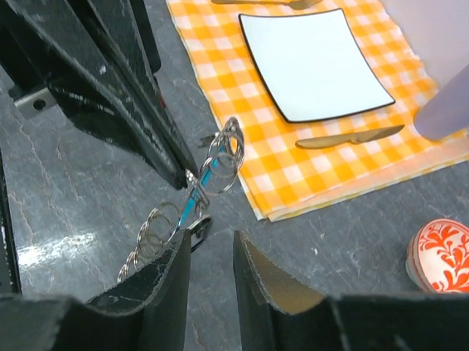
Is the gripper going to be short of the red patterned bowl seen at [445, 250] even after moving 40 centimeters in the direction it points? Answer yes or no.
no
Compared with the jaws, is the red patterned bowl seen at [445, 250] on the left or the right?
right
